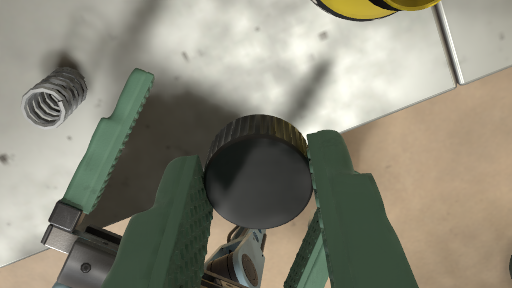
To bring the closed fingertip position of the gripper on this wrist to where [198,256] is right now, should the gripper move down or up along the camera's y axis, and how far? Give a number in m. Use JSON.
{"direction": "down", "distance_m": 0.021}

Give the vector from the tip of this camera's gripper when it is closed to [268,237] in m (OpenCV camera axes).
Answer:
(0.037, 0.275, 1.312)

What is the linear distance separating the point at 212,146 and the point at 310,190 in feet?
0.111

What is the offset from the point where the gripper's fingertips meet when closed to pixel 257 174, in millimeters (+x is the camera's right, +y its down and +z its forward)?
(0, 1, -8)

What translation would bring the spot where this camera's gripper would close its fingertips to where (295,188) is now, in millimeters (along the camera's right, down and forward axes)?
(11, 5, -6)

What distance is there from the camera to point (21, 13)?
0.333 metres

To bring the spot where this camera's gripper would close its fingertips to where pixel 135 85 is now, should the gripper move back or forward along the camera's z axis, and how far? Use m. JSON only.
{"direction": "forward", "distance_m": 0.082}

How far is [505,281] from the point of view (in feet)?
5.002

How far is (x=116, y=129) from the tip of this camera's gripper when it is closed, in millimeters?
106

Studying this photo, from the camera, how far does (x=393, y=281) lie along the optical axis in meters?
0.084

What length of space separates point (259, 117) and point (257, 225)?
3.4cm

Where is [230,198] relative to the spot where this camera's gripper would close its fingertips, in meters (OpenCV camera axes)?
(-0.009, 0.008, -0.004)

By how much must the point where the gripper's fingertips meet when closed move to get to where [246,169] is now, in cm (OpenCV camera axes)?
(-0.4, -0.1, -0.9)

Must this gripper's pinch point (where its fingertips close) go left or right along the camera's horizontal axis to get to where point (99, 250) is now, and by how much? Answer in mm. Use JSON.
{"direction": "left", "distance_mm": 72}

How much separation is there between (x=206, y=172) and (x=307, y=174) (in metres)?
0.030

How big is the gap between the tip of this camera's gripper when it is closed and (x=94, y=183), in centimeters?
11.1

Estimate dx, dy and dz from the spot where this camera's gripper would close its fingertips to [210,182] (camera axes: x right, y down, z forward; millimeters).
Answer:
(-15, 3, -6)

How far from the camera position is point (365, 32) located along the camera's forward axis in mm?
335

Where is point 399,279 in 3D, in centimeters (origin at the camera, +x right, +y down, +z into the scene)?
(2.5, 2.4, 8.4)

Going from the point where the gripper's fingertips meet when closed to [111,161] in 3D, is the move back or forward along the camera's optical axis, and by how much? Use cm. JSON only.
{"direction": "forward", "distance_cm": 8.1}
